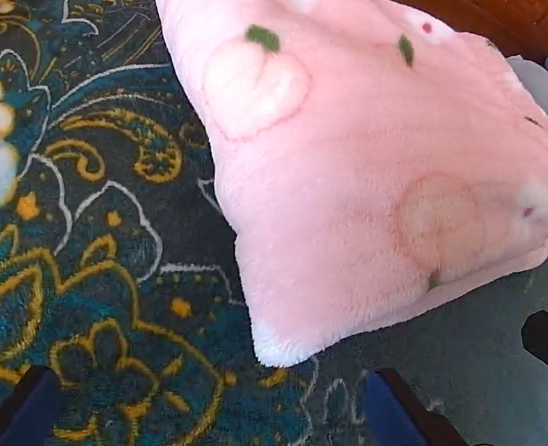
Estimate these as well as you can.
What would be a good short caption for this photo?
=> Folded fleece on patterned fabric
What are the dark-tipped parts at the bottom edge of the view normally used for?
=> Gripping and picking things up
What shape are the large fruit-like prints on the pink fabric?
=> They are roundish, like peaches.
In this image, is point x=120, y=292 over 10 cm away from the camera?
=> yes
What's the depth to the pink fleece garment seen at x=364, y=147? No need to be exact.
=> Approximately 12 cm.
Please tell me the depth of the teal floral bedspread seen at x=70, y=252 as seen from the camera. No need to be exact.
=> Looks like 13 cm.
